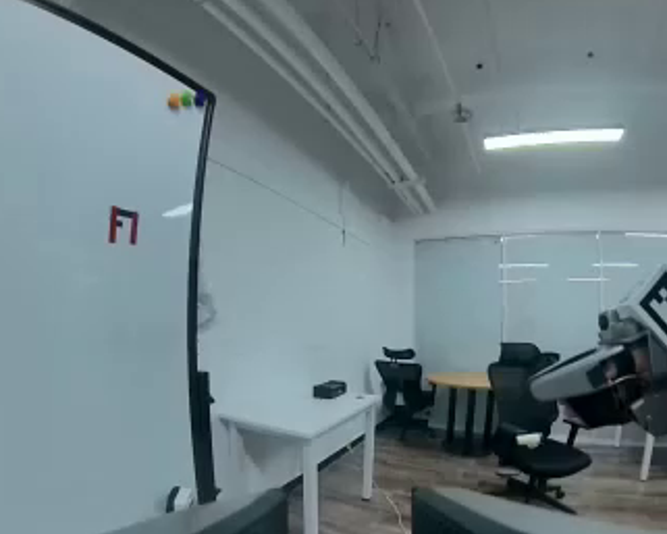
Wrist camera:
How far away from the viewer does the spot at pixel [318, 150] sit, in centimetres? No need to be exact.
around 286 cm
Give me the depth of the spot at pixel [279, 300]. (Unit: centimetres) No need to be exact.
around 218 cm
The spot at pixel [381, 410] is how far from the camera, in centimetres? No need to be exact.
around 348 cm
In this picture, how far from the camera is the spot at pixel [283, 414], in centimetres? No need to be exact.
around 160 cm
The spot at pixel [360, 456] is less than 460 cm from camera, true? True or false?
true
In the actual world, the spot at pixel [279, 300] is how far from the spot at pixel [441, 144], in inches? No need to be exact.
around 128 in
